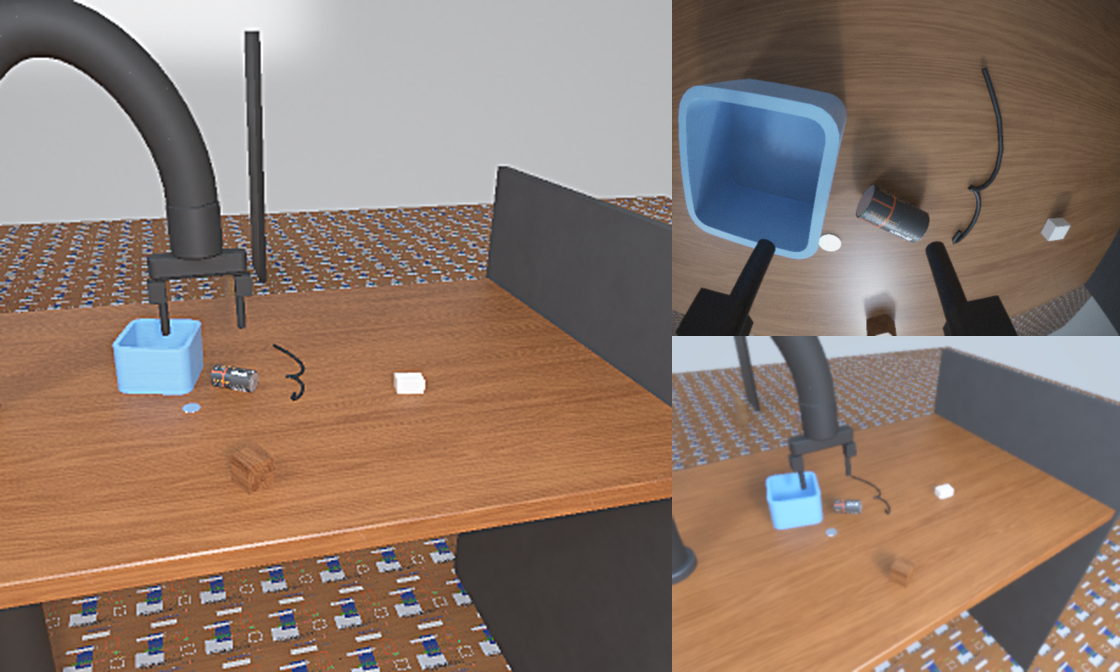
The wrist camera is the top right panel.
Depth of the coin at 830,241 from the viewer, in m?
Approx. 0.227 m

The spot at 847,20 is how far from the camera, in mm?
Approx. 148 mm

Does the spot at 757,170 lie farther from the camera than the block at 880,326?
Nope

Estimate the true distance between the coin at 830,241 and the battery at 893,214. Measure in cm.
Approx. 8.8 cm

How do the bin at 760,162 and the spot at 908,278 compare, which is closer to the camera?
The bin at 760,162

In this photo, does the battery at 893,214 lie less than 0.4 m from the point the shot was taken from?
Yep

